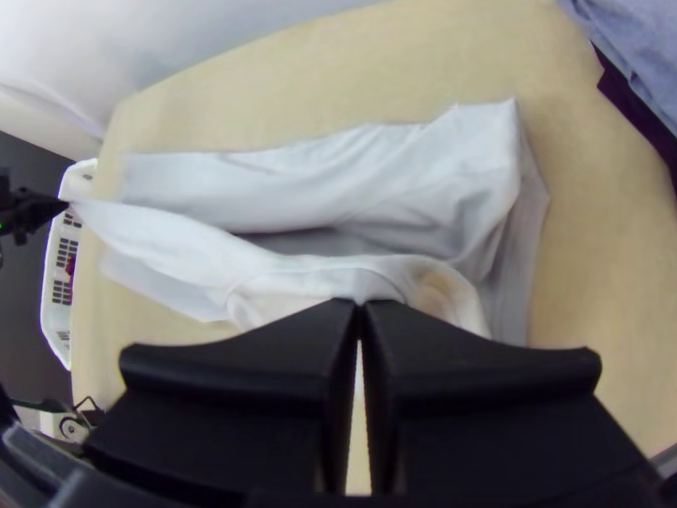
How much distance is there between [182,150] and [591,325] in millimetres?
519

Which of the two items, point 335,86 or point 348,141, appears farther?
point 335,86

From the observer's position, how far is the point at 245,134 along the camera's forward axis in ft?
1.243

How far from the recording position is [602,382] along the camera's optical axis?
0.582 feet

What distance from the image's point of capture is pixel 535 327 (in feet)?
0.687

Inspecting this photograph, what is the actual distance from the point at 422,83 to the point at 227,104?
267mm

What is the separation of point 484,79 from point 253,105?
0.883ft

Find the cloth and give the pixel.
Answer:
[283, 280]

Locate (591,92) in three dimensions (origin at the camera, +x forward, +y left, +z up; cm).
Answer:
(19.7, -20.3, 12.4)

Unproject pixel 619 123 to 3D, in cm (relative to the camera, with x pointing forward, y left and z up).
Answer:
(18.5, -21.7, 9.4)

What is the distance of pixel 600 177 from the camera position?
0.634 ft

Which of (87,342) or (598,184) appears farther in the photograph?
(87,342)

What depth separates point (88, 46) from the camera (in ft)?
1.663

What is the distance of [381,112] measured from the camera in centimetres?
29.2

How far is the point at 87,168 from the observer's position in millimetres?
751

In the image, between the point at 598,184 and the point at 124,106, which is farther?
the point at 124,106

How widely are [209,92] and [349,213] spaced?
33.1 cm

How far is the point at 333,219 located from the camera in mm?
278
